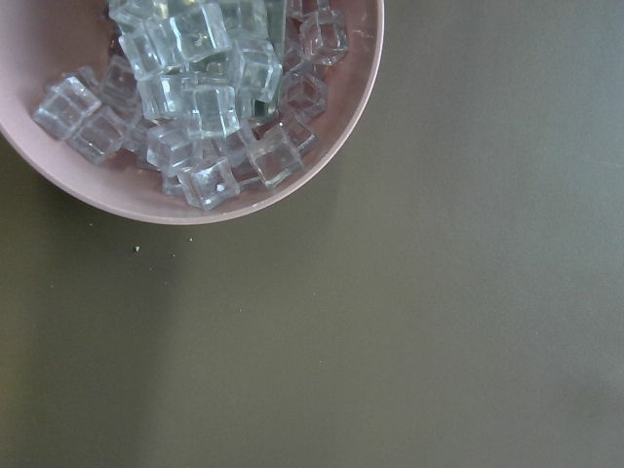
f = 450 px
Seen from the camera, point column 351, row 271 lies at a depth of 0.331 meters.
The distance from the camera to point column 56, row 174 is 0.218 meters.
The scene depth at point column 110, row 33 is 0.284 meters.
The segment joining point column 223, row 414 and point column 415, row 161 has a length of 0.233 meters.
Seen from the camera, point column 223, row 414 lies at a depth of 0.333 meters.
